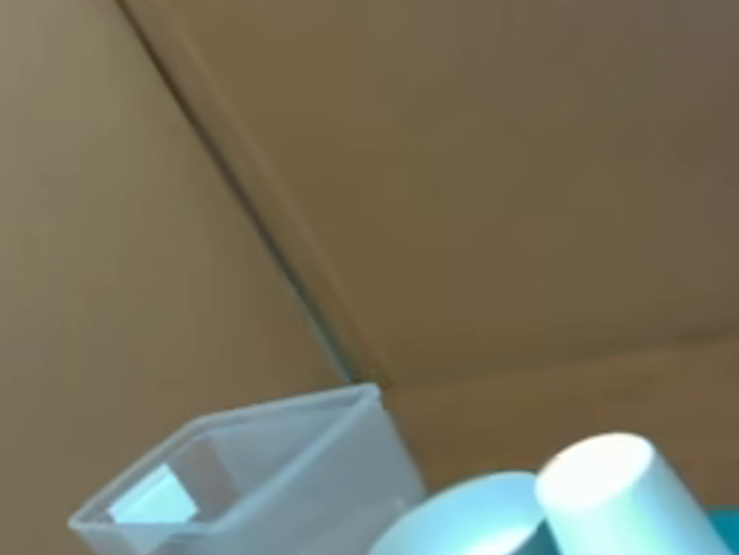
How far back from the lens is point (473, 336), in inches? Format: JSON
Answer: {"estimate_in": 38}
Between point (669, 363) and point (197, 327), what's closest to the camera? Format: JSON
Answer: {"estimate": "point (669, 363)"}
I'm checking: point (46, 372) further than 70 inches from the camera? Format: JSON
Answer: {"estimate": false}
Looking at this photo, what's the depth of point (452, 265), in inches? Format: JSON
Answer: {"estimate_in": 37}
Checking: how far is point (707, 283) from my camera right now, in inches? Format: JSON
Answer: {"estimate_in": 30}
